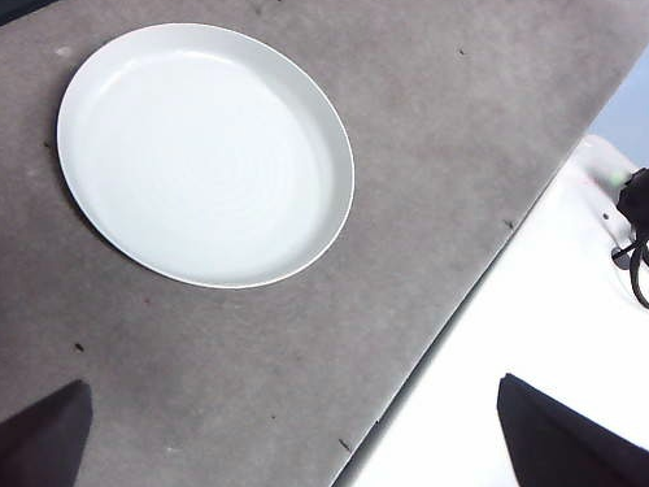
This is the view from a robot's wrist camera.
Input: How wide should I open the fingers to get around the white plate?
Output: approximately 19.0 cm
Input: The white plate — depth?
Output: approximately 38.3 cm
